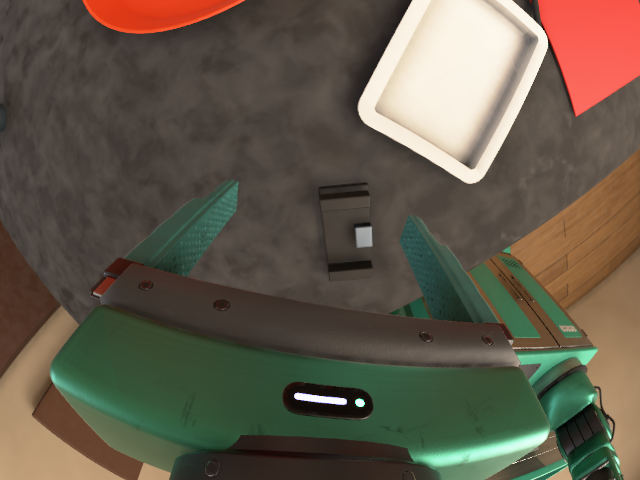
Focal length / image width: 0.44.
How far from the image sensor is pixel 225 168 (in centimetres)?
33.7

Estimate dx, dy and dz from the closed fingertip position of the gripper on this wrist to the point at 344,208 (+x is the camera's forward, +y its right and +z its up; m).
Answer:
(0.117, 0.027, 0.016)

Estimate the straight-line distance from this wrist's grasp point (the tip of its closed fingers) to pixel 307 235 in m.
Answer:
0.172

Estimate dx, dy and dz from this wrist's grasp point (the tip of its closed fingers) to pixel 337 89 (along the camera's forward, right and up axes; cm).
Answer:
(8.3, 1.9, 15.2)

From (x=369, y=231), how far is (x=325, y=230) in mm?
57

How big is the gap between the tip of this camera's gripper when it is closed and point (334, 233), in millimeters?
159

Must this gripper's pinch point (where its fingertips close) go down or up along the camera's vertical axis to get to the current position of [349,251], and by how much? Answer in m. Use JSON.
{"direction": "down", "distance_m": 0.036}

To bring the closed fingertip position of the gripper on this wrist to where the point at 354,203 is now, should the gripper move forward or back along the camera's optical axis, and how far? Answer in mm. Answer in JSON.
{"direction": "forward", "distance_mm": 114}

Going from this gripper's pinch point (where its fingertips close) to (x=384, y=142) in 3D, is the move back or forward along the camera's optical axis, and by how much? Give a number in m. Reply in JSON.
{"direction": "forward", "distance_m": 0.110}

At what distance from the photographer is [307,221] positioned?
1.209ft

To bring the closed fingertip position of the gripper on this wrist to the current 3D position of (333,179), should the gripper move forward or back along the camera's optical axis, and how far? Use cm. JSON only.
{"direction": "forward", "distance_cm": 13.4}

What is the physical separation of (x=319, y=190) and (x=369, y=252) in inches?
4.31

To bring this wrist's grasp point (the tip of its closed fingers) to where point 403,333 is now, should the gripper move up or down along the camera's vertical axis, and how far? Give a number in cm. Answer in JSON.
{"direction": "down", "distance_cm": 4.8}

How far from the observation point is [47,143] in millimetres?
307

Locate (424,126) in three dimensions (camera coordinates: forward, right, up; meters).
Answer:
(0.303, 0.126, 0.136)

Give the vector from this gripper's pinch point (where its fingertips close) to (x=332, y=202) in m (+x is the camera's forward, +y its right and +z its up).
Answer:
(0.114, 0.013, 0.022)

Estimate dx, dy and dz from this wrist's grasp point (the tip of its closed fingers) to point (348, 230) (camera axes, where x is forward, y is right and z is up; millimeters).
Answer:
(155, 35, -9)

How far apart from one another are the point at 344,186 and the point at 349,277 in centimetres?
12.0

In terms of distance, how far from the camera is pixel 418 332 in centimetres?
7.6

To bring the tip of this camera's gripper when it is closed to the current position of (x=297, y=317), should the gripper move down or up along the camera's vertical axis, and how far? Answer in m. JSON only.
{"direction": "down", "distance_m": 0.042}
